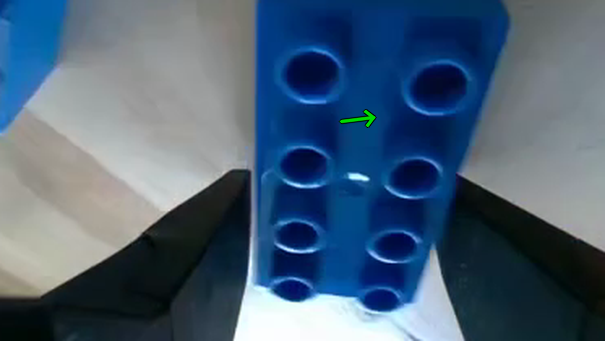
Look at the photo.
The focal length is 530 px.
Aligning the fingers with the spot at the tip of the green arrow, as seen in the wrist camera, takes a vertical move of 28mm up.
